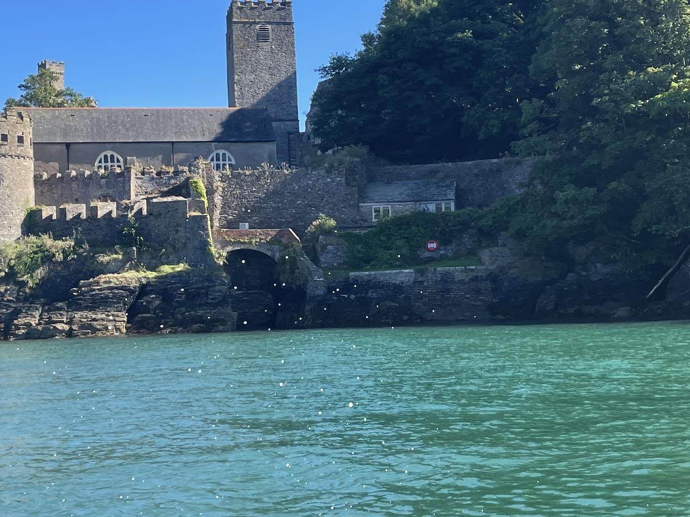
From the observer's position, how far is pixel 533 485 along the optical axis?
11.8 meters

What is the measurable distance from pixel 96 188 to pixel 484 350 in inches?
1276

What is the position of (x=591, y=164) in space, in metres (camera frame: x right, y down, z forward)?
(11.32, -4.32, 42.67)

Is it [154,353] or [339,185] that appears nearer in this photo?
[154,353]

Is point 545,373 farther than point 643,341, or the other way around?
point 643,341

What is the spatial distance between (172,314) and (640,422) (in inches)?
1360

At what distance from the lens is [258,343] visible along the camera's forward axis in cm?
3724

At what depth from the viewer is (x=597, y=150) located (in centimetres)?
4302

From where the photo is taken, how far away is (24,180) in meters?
53.8

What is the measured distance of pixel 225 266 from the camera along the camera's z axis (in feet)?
161

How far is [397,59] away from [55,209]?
23.1 metres

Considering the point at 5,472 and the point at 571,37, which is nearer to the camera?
the point at 5,472

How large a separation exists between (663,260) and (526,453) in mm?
29958

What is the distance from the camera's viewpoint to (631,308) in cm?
4123

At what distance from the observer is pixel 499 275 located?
148 feet

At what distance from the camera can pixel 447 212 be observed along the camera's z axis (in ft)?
160

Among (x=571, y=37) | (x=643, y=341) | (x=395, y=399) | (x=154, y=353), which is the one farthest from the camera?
(x=571, y=37)

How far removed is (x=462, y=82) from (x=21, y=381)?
37.9 meters

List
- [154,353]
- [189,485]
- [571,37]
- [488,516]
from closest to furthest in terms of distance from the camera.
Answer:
1. [488,516]
2. [189,485]
3. [154,353]
4. [571,37]

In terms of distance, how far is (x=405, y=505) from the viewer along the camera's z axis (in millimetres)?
11351

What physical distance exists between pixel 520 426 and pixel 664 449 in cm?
291

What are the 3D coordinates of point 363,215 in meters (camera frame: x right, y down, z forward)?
(1.03, -2.47, 52.36)

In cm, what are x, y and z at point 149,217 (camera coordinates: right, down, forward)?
(-1063, -221, 5005)
